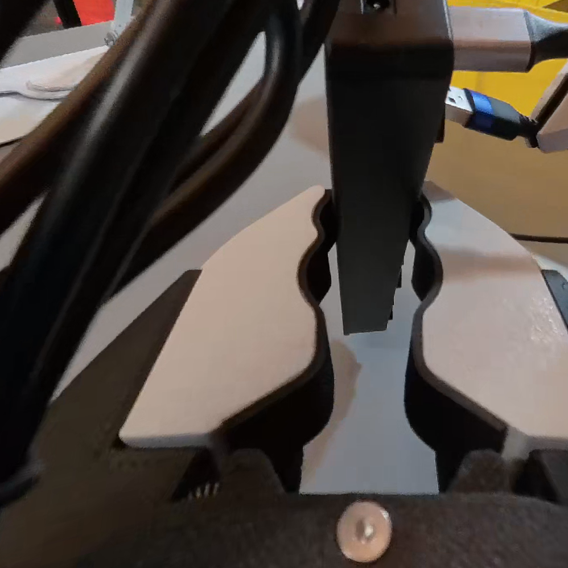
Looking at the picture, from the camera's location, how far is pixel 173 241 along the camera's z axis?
0.223ft

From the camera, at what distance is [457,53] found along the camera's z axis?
0.266 feet

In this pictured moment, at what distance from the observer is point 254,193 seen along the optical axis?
0.33 m

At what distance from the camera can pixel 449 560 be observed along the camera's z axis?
1.97 inches

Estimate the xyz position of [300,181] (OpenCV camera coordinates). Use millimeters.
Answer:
(15, -78, 335)

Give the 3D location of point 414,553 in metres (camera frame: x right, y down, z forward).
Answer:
(0.014, 0.028, 0.051)

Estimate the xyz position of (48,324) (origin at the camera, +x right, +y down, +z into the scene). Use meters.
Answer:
(-0.022, 0.003, 0.051)

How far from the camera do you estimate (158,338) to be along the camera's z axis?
3.38 inches

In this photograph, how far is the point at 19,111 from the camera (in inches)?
17.33

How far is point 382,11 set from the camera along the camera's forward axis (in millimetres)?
65

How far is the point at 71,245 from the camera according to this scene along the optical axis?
49mm

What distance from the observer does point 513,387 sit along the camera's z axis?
0.07 metres
